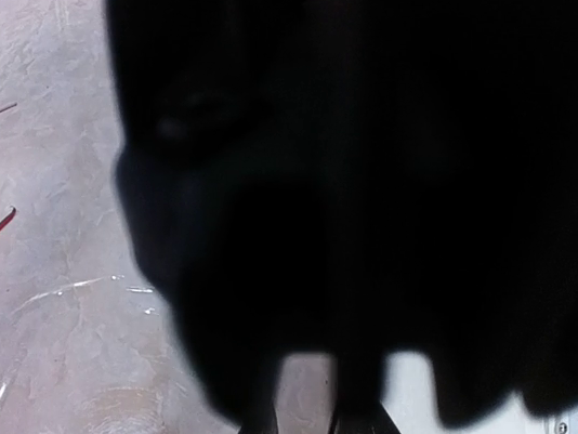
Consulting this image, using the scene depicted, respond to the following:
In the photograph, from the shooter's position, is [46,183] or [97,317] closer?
[97,317]

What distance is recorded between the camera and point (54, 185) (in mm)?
246

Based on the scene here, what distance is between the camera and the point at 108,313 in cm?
20.8

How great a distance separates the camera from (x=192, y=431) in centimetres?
18.3

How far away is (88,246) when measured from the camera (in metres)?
0.23

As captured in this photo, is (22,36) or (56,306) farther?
(22,36)

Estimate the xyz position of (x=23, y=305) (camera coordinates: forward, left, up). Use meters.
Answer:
(0.196, 0.167, -0.054)

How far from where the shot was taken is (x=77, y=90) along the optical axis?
0.30 m

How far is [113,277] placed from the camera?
221 mm

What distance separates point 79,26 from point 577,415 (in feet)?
2.04

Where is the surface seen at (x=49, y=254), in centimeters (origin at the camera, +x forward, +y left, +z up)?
(21.8, 15.8, -2.4)

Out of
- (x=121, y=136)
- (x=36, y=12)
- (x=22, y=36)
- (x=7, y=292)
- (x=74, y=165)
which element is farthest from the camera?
(x=36, y=12)

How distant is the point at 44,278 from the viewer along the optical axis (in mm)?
209

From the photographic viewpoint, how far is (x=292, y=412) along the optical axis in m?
0.20

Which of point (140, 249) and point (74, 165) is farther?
point (74, 165)

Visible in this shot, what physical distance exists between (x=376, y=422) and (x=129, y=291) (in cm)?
18.4

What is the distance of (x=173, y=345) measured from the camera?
0.21 m

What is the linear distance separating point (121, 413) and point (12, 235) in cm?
14.3

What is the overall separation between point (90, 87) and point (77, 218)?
0.14 metres

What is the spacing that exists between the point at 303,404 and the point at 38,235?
8.03 inches

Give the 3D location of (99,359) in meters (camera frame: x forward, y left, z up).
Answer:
(0.192, 0.111, -0.081)

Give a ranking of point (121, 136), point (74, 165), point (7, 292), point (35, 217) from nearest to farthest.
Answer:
1. point (7, 292)
2. point (35, 217)
3. point (74, 165)
4. point (121, 136)

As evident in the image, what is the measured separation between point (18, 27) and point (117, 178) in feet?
0.96
